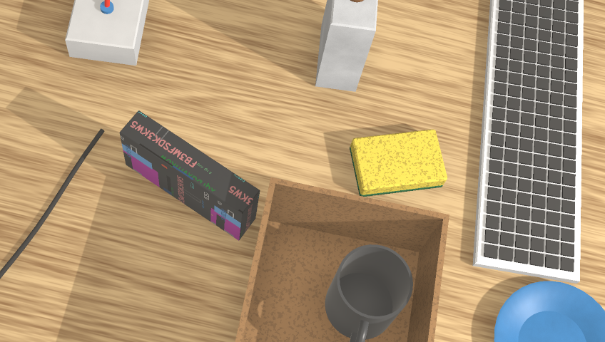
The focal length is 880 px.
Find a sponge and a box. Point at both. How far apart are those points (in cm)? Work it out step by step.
Sponge: pixel (397, 162), depth ≈ 108.7 cm
Box: pixel (189, 175), depth ≈ 97.9 cm
Gap in the image plane ≈ 24.4 cm
Depth gap = 108.7 − 97.9 = 10.8 cm
Total distance = √(gap in the image plane² + depth gap²) = √(24.4² + 10.8²) = 26.7 cm
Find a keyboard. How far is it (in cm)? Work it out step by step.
Position in the image: (531, 140)
Opposite edges: (481, 139), (581, 141)
Apparent size = √((581 − 481)² + (141 − 139)²) = 100 px
Actual size ≈ 13.3 cm
Distance = focal length × actual size ÷ apparent size = 880 × 13.3 ÷ 100 = 117.0 cm
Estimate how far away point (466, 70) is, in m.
1.18
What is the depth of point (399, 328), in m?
1.03
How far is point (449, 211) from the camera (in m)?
1.10
